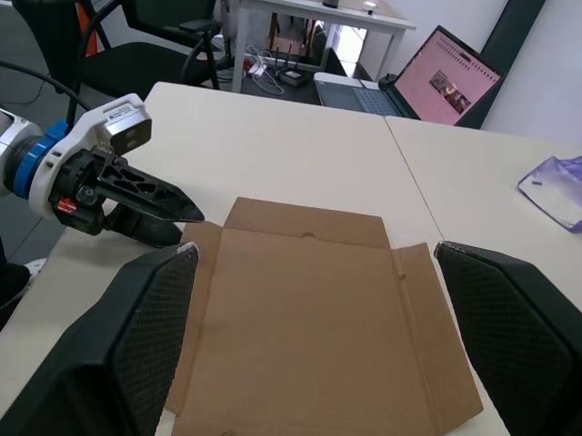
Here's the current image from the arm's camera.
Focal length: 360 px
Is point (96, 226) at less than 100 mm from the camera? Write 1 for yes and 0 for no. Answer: 0
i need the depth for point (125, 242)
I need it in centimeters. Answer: Depth: 33.4 cm.
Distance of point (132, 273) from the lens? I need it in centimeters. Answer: Around 7.2 cm.
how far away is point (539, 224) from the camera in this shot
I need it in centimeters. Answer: 50.0 cm from the camera.
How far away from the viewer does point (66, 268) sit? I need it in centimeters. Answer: It's 30.5 cm away.
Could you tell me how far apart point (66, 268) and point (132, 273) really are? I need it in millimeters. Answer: It comes to 285 mm.
